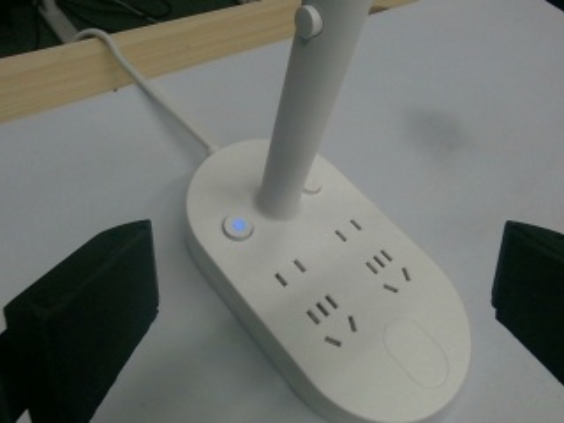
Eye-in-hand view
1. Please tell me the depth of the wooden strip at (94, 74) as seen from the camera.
Roughly 0.315 meters.
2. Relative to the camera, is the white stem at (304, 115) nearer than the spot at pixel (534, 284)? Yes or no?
No.
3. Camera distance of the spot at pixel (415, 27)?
Roughly 0.415 meters.
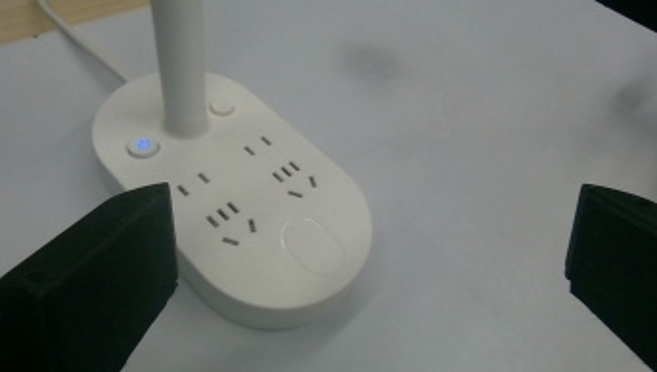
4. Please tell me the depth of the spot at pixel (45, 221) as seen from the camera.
Roughly 0.223 meters.
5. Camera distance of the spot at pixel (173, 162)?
Roughly 0.222 meters.
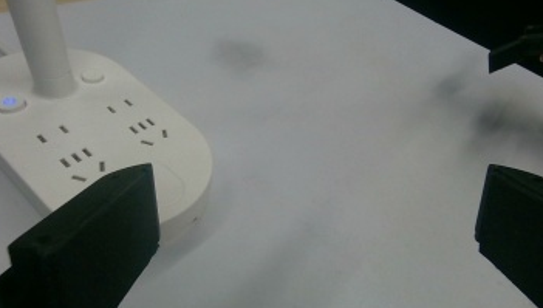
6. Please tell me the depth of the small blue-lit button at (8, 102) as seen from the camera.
Roughly 0.211 meters.
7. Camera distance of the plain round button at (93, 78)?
Roughly 0.241 meters.
